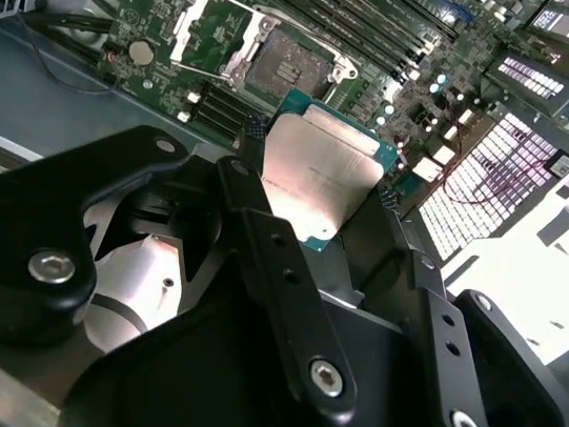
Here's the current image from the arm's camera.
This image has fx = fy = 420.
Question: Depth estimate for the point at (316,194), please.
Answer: 149 mm from the camera.

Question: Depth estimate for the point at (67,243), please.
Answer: 68 mm from the camera.

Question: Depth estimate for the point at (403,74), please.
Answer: 350 mm from the camera.

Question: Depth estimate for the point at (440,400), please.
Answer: 71 mm from the camera.

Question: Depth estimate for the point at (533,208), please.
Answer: 253 mm from the camera.

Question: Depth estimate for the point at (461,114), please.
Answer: 365 mm from the camera.

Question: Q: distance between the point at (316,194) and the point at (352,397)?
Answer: ~93 mm

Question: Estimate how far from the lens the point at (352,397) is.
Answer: About 63 mm.

